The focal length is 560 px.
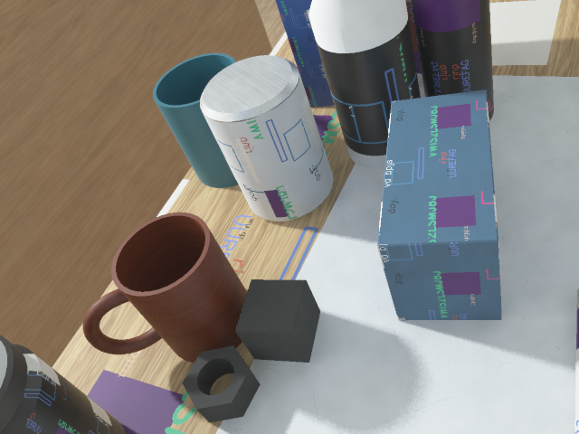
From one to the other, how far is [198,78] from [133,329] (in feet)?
0.731

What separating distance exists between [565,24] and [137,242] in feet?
1.411

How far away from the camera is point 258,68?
403 millimetres

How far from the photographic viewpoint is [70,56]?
2.682 feet

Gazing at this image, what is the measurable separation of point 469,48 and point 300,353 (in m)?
0.242

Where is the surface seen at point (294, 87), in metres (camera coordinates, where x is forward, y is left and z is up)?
(0.380, -0.003, 0.088)

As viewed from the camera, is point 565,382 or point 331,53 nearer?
point 565,382

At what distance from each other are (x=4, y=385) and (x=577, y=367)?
29.0 centimetres

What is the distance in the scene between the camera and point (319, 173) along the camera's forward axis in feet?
1.410

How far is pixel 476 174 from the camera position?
31.9 centimetres

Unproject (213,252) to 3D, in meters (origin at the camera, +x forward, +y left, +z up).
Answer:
(0.344, 0.046, -0.022)

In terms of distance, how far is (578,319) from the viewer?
0.316m

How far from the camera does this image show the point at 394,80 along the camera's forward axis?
399 millimetres

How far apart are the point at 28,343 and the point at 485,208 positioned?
0.722 meters

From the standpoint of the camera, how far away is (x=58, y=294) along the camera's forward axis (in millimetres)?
847

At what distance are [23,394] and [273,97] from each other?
22.5cm

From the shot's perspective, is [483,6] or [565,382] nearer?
[565,382]

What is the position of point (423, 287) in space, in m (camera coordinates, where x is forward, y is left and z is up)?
(0.327, -0.079, -0.042)

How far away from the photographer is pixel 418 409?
317 millimetres

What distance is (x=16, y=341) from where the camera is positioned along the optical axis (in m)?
0.793
